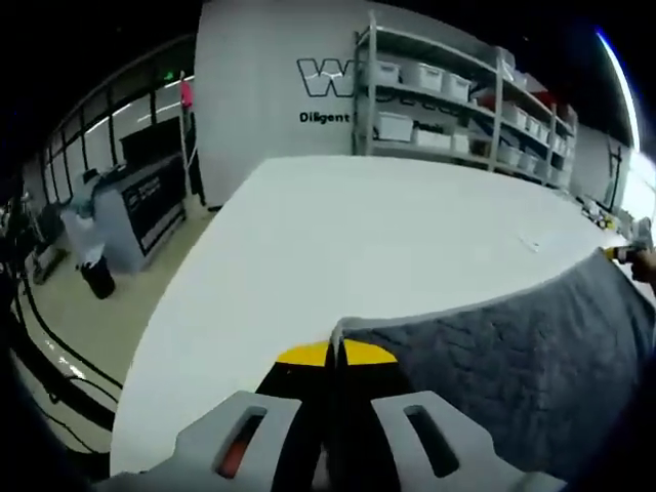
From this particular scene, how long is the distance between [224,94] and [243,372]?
2.341m

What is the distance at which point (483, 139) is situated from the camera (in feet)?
7.234

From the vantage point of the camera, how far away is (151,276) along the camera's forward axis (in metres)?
1.201

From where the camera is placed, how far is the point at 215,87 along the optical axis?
1480mm

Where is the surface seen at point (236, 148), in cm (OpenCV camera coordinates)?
(-97.0, -99.1, 191.6)

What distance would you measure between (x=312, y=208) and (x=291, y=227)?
6.2cm

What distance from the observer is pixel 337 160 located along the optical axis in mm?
638

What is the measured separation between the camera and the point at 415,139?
1.935 meters

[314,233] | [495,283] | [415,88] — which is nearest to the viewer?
[495,283]

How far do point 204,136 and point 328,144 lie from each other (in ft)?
4.307

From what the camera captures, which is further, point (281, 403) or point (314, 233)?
point (314, 233)

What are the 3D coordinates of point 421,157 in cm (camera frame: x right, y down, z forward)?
(106.8, -104.6, 228.5)

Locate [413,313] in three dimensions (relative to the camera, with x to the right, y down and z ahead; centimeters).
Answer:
(6.0, 5.0, 14.8)

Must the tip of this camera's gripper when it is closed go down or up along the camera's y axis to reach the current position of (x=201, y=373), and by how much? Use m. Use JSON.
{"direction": "down", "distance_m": 0.031}

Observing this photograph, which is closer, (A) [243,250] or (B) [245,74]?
(A) [243,250]

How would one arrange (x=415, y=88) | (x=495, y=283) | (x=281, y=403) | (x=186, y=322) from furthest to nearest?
(x=415, y=88) → (x=495, y=283) → (x=186, y=322) → (x=281, y=403)

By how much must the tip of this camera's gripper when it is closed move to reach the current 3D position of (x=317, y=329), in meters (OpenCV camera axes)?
(-0.007, 0.007, 0.018)

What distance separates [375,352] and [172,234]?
222.5 centimetres

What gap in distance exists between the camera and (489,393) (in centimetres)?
7.9

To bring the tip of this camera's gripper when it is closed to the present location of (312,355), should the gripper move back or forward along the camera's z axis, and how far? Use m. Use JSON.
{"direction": "back", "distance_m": 0.027}

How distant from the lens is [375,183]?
0.429 m

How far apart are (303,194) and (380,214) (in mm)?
144

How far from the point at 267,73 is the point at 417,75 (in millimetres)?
1427

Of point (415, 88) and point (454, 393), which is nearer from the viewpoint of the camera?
point (454, 393)

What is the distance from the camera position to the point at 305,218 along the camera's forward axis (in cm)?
28.9

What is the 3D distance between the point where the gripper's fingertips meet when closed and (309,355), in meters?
0.029

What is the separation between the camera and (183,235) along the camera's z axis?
5.555 feet
